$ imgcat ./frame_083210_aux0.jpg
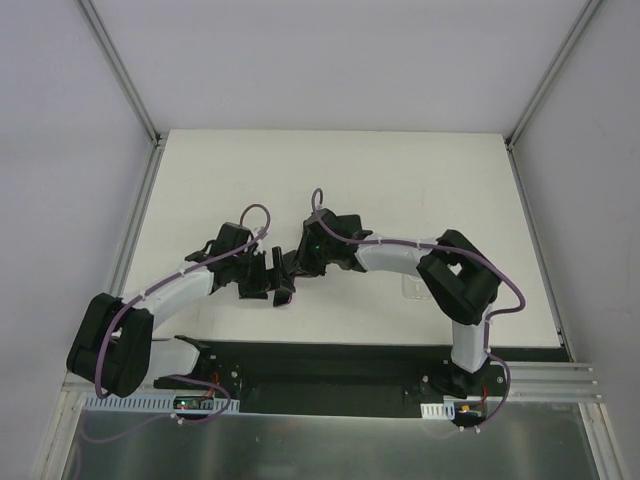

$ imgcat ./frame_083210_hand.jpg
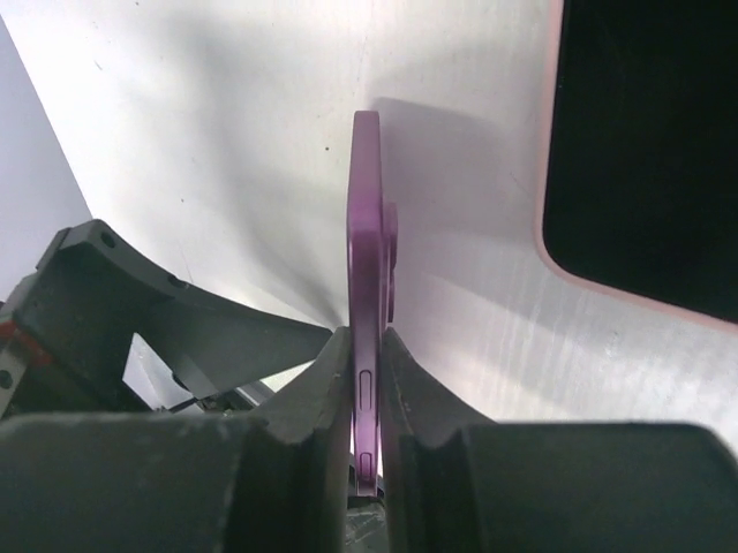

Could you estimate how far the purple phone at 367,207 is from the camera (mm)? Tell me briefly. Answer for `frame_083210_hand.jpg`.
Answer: That's 92 mm.
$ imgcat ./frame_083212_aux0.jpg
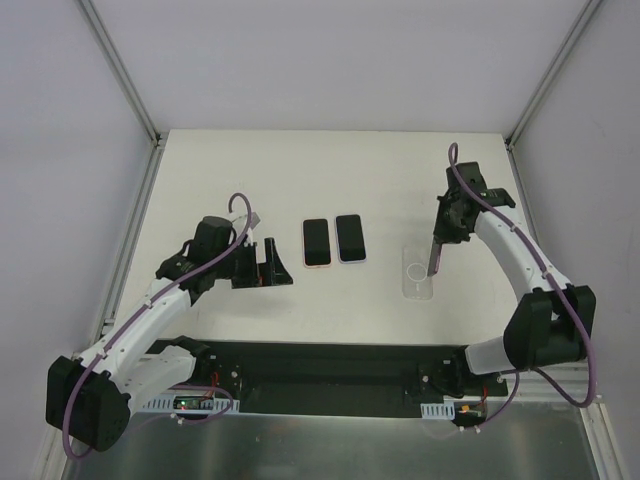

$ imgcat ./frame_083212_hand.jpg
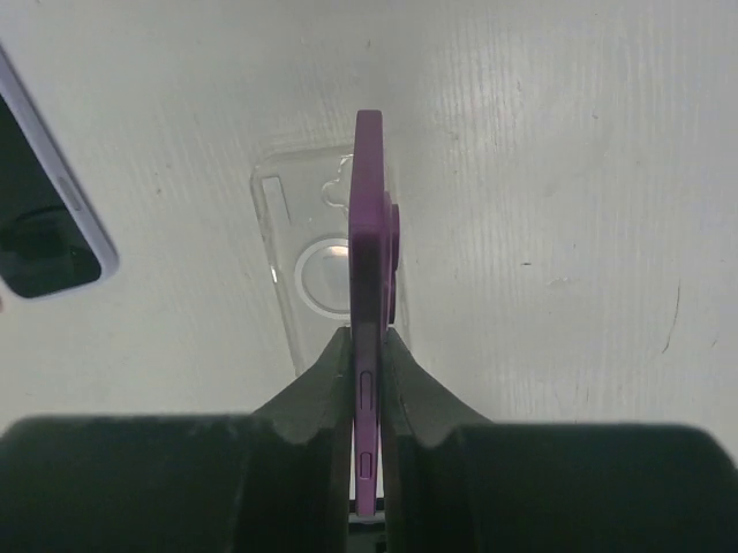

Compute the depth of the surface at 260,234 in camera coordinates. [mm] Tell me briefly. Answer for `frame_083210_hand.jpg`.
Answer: That's 240 mm.
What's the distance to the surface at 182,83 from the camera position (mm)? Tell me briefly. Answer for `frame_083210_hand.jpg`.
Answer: Approximately 223 mm.
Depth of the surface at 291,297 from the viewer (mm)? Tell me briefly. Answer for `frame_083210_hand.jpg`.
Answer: Close to 251 mm.
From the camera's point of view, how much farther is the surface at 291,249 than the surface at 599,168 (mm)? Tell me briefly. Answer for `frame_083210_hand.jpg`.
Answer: My estimate is 127 mm.
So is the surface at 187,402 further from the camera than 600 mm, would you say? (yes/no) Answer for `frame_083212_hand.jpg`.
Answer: no
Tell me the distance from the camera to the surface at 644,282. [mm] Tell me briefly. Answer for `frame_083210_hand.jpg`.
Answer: It's roughly 104 mm from the lens.
